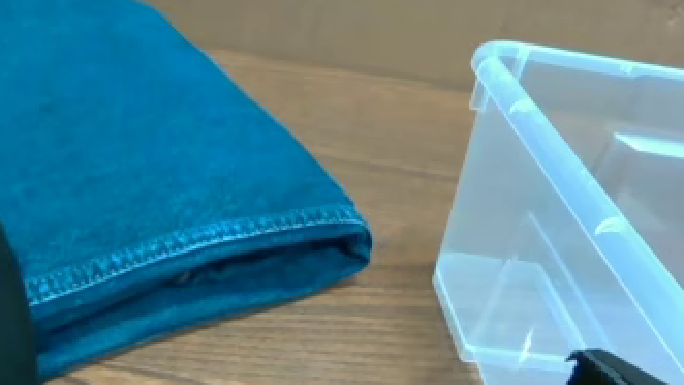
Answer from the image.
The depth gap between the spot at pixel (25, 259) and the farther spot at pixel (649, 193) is 0.126 metres.
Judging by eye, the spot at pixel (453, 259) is 0.372 metres from the camera.
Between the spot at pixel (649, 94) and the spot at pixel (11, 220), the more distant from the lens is the spot at pixel (649, 94).
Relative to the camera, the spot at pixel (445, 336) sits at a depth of 0.366 metres.
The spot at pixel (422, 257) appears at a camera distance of 0.417 metres.
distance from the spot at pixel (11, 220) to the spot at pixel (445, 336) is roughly 0.223 metres
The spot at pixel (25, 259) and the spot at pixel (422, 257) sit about 0.232 metres from each other.
